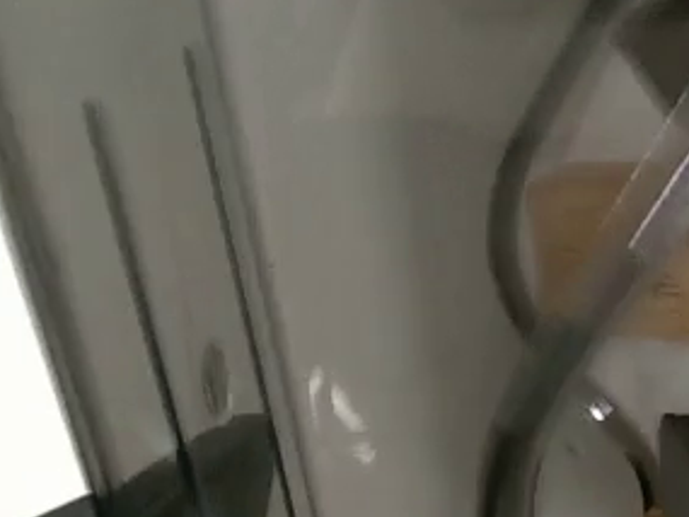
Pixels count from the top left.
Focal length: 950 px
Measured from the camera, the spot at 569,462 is 177 mm away.
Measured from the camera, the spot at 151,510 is 105 mm away.
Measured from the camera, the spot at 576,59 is 145 mm away.
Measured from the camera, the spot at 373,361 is 202 mm away.
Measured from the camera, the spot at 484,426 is 187 mm away.
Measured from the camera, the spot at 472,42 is 158 mm away.
